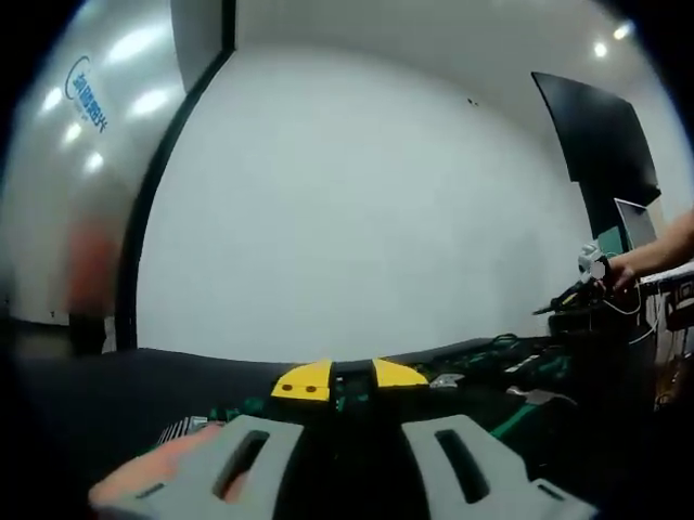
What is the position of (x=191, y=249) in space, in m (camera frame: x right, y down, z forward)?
(-0.480, -0.030, 0.567)

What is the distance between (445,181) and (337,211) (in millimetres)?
533

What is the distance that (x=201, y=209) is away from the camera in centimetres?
60.0

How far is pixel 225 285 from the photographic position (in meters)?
0.580

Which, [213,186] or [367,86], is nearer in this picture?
[213,186]

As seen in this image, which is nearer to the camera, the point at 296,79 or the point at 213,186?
the point at 213,186

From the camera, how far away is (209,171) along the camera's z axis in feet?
2.075

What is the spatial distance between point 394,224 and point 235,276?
1.777 feet

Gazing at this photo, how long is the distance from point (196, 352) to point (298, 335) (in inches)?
12.42

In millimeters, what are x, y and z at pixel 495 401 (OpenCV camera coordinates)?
(149, 147, 169)

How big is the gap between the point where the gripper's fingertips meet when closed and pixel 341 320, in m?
0.549

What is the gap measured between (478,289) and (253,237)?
0.865m

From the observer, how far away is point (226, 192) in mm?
637

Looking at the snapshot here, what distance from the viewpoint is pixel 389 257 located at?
0.751 meters

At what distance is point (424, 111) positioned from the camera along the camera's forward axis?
102.7 cm

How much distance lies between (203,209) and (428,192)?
0.836 m

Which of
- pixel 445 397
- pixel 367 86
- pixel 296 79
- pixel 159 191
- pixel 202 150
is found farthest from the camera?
pixel 367 86

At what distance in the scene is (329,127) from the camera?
810 millimetres

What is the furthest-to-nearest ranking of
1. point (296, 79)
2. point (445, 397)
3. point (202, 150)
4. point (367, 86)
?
point (367, 86) → point (296, 79) → point (202, 150) → point (445, 397)

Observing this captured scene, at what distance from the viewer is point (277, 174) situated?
0.702 meters

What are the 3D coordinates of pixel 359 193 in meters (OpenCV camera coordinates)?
(0.028, -0.230, 0.773)

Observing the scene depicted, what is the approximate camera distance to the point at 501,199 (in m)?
1.037

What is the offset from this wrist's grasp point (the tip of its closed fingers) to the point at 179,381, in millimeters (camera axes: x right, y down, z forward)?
(-280, 151, 133)

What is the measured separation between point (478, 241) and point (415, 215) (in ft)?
1.119

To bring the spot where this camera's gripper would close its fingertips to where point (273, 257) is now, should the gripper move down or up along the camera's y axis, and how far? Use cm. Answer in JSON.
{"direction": "up", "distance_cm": 5.7}

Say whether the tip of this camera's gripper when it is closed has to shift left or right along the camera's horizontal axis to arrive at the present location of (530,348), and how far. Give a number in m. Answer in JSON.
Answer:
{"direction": "right", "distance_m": 0.375}

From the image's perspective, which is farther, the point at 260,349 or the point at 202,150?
the point at 202,150
